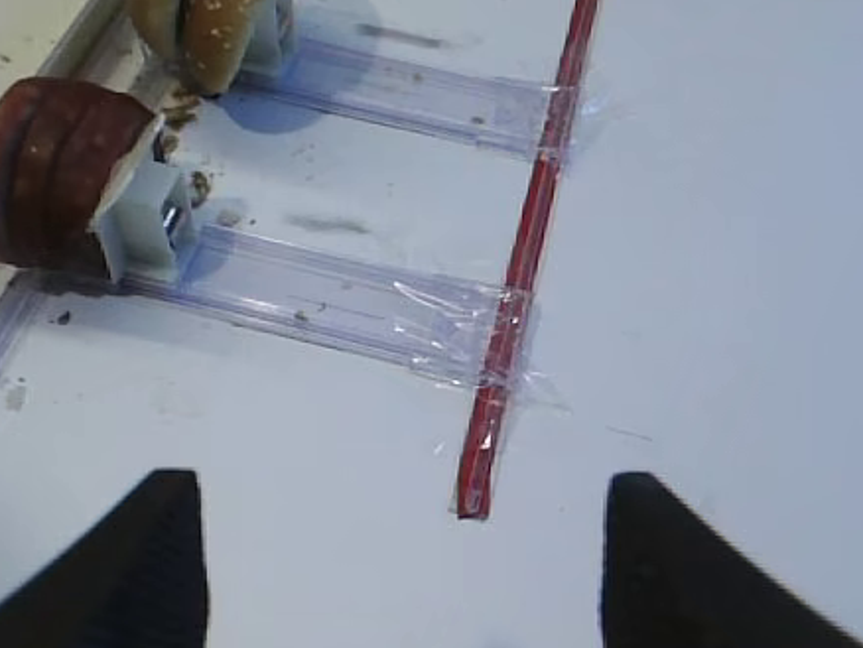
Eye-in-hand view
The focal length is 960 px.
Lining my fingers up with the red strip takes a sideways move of 0.054m right.
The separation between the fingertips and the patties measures 0.194m.
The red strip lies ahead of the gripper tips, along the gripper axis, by 0.246m.
